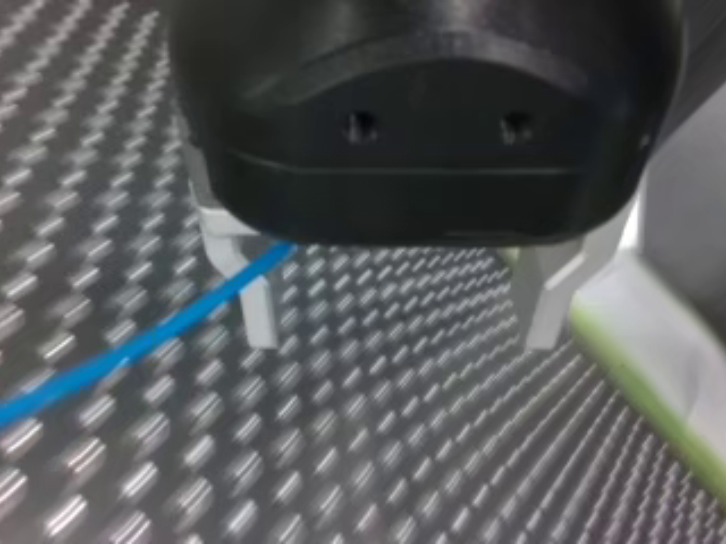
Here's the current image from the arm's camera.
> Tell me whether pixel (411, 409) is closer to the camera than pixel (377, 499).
No.
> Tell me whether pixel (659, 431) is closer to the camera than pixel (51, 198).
No.
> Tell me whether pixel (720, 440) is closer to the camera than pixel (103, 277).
No.
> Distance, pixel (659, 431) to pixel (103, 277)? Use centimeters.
35.2 cm.
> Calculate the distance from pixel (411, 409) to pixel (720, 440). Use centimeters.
34.8 cm.
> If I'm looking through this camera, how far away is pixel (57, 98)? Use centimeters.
24.7 cm.
